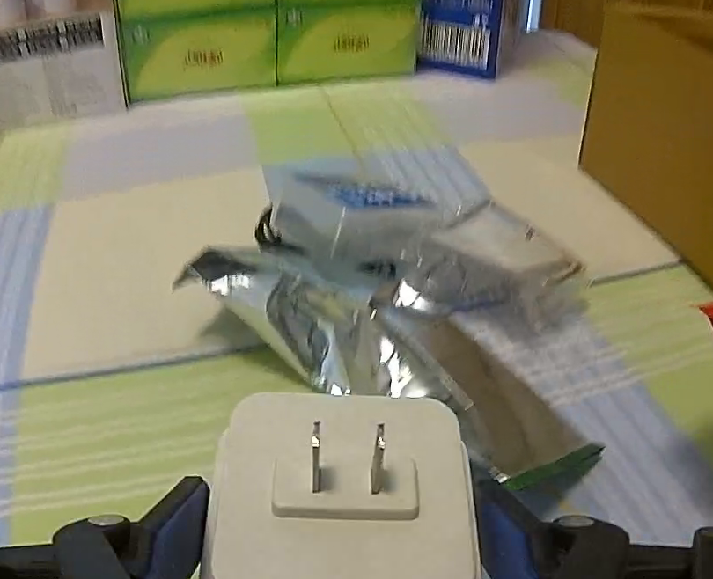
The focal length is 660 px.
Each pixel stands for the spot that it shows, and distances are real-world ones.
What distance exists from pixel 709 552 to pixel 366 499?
6.4cm

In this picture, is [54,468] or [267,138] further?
[267,138]

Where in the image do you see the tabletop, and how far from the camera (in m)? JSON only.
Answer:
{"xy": [4, 318], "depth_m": 0.319}

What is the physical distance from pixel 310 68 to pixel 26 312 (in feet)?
1.13

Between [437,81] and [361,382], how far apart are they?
416 millimetres

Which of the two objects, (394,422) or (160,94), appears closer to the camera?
(394,422)

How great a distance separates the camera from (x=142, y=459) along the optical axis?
254 mm

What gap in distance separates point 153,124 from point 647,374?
40.7 centimetres

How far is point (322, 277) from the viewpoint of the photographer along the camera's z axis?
260 mm

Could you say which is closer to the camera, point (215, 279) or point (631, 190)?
point (215, 279)

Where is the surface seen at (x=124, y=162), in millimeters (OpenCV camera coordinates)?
(-169, -95, 455)

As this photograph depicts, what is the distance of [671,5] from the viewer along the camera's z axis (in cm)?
79.8

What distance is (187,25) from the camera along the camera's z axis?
50.6 cm

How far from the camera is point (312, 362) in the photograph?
27.5 cm

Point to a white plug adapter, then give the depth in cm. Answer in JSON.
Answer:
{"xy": [340, 529], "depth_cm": 11.7}

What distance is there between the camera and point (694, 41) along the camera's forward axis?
0.42 m

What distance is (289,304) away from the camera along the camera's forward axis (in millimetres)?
266

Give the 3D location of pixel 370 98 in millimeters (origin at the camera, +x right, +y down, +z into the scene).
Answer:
(12, -166, 554)

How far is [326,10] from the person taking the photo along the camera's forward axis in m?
0.53
